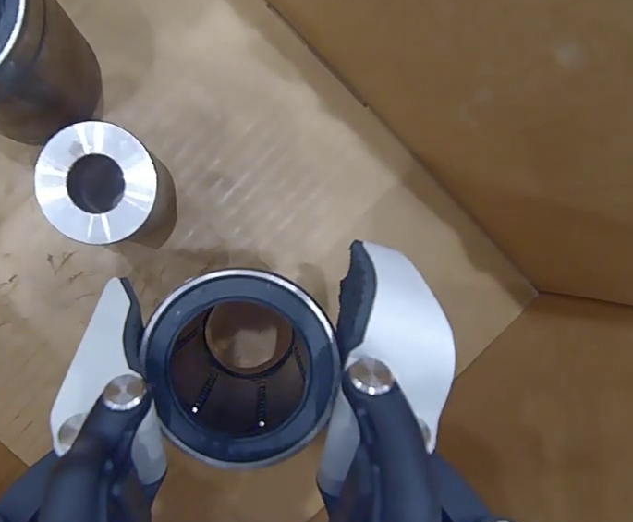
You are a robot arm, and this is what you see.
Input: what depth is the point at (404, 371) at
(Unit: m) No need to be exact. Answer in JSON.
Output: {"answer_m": 0.09}
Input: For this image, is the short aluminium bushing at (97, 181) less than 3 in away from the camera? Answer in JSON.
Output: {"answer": false}
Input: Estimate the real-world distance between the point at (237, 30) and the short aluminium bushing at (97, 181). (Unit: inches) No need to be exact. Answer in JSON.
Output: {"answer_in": 4}
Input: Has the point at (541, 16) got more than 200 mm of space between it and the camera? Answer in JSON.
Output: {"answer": false}
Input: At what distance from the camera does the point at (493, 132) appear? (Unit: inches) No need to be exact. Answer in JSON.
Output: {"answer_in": 6}
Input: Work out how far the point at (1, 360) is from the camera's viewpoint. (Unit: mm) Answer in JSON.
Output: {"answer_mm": 169}
